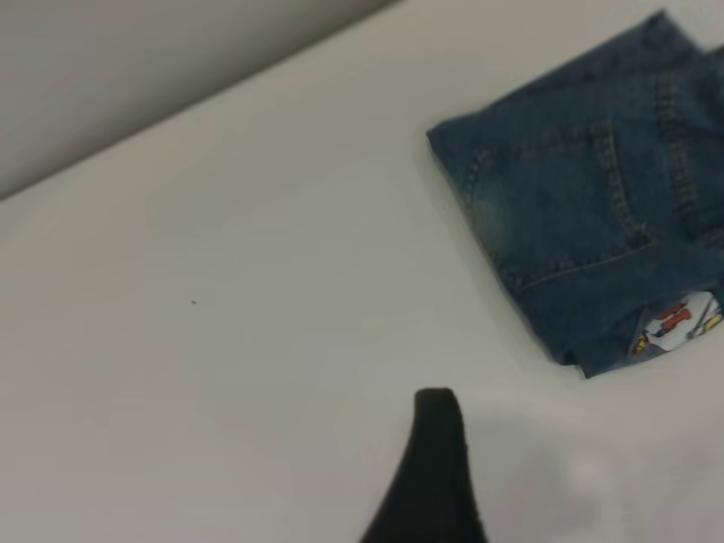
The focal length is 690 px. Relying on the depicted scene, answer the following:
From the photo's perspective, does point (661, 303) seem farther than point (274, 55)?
No

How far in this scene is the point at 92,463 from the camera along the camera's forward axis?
21.38 inches

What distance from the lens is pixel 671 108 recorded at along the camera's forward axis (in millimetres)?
558

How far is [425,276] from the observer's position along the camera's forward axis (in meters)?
0.57

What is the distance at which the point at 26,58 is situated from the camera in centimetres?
55.6

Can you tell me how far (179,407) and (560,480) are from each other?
0.29 m

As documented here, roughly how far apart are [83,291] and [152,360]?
9.2cm

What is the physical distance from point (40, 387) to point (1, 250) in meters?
0.14

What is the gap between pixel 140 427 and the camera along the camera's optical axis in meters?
0.55

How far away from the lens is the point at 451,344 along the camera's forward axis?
21.44 inches

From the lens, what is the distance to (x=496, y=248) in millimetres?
547

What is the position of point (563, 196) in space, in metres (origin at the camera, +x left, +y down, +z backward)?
(-0.152, -0.066, -0.546)

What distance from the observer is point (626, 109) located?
565mm

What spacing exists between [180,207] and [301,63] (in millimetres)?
178

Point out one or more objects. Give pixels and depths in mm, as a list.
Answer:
- pants (588, 225): 531 mm

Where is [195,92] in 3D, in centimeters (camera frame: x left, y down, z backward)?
(17.0, -18.3, -68.0)
